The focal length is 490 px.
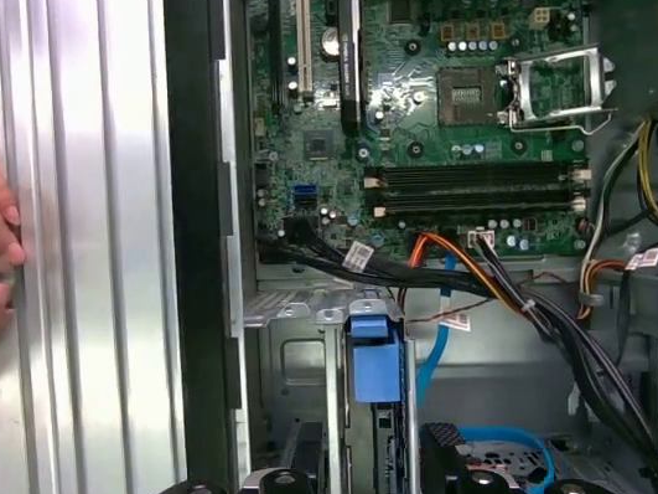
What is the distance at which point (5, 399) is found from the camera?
400mm

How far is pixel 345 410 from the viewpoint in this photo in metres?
0.231

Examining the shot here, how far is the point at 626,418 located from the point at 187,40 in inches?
11.19

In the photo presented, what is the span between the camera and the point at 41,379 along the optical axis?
39.7 centimetres

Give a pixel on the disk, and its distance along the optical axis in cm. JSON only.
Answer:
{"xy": [372, 368], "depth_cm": 22.5}

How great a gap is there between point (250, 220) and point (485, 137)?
18.2 cm

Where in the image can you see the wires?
(542,314)

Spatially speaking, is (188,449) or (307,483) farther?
(188,449)

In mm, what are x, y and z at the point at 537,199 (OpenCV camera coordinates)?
(150, -34, 350)

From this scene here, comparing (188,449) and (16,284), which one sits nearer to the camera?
(188,449)

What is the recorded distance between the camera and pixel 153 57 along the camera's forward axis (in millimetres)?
390

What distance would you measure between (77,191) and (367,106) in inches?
9.36

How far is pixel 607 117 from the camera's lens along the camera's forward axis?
13.07 inches

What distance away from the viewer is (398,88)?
362mm

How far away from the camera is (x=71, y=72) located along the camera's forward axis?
39.3 centimetres

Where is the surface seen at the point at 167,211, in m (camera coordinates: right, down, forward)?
(-0.127, -0.028, 0.391)

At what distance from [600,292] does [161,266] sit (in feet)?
1.069

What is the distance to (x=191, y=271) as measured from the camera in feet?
0.694

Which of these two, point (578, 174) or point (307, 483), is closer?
point (307, 483)
